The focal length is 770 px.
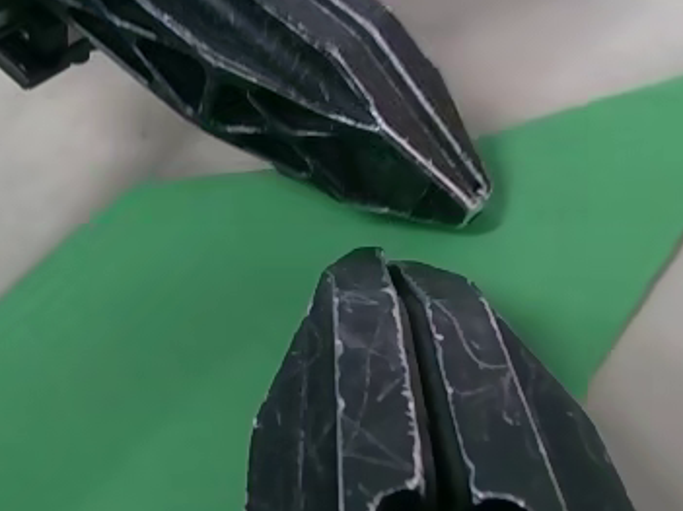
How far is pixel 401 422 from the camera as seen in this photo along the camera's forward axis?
0.212 feet

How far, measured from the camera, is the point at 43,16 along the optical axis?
0.116 metres

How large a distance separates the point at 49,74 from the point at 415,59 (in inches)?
2.40

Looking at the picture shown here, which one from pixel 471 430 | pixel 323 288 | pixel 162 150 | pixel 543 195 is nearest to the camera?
pixel 471 430

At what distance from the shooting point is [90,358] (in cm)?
11.5

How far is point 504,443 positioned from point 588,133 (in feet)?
0.209

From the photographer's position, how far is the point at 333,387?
6.8cm

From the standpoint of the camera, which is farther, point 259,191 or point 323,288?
point 259,191

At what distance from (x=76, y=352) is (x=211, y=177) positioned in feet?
0.117

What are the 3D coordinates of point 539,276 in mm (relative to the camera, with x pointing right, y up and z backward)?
(26, -3, -102)

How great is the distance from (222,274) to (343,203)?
0.022 m

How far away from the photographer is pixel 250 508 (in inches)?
2.48

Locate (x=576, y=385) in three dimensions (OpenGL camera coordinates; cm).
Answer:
(2.8, -1.5, -9.3)

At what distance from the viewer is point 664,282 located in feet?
0.318

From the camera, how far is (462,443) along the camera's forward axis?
63mm

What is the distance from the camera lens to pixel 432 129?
10.2cm

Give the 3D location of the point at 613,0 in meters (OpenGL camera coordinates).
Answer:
(0.046, 0.043, -0.126)

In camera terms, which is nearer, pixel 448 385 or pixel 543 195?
pixel 448 385

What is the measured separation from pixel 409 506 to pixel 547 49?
8.8 centimetres

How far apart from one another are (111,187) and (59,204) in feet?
0.034

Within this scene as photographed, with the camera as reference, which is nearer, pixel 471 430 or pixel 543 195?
pixel 471 430

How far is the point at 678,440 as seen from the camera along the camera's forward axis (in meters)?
0.086

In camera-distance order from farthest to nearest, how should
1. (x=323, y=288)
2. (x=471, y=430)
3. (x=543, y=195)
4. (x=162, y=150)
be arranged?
(x=162, y=150) > (x=543, y=195) > (x=323, y=288) > (x=471, y=430)
